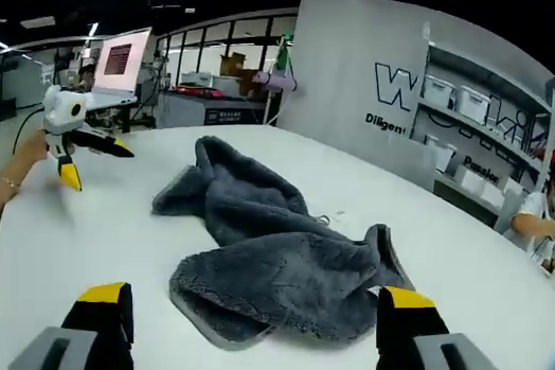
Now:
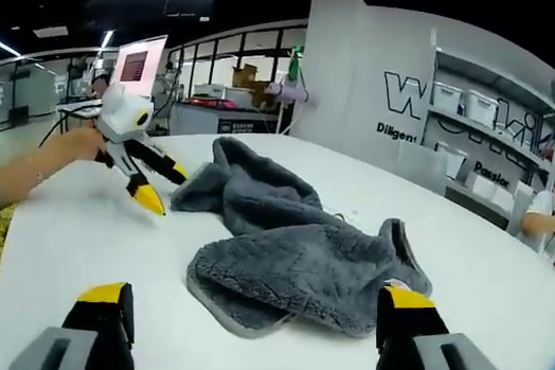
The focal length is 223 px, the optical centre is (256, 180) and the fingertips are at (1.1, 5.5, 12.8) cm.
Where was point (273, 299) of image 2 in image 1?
[254, 314]
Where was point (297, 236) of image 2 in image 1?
[279, 247]
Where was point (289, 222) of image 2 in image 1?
[272, 230]
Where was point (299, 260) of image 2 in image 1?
[280, 273]
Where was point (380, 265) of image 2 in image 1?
[364, 274]
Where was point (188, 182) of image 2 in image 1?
[169, 187]
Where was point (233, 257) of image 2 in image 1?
[214, 271]
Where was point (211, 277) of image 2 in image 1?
[193, 291]
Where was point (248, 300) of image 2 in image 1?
[230, 313]
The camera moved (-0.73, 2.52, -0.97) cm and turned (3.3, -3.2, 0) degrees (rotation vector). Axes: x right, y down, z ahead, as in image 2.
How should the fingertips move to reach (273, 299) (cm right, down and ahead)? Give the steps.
Match in image 1: (254, 314)
Lens distortion: too large to triangulate
Depth by eye ≈ 17.8 cm
Right of the camera ≈ 1.6 cm
Down from the camera ≈ 10.6 cm
From the fingertips = (right, down, depth) - fingertips = (1.6, 10.6, 17.8) - (1.1, 5.5, 12.8) = (0.5, 5.1, 5.0) cm
Between the fingers? no
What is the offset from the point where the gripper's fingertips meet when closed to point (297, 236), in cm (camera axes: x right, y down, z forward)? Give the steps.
Match in image 1: (279, 247)
Lens distortion: small
With the camera's turn undone = (279, 247) rotated by (-3.3, 3.2, 0) degrees = (292, 262)
Disparity in y = 262 - 236 = 26 px
Pixels from centre = 262 - 180 = 82 px
Depth = (focal length · move down - pixels from centre · move ahead) / disparity = (223 · 2.52 - 82 · (-0.97)) / 26 = (561.96 - (-79.54)) / 26 = 641.5 / 26 = 24.7 cm
Right of the camera ≈ 4.7 cm
Down from the camera ≈ 6.5 cm
From the fingertips = (right, down, depth) - fingertips = (4.7, 6.5, 24.7) - (1.1, 5.5, 12.8) = (3.6, 1.0, 11.9) cm
Between the fingers? no
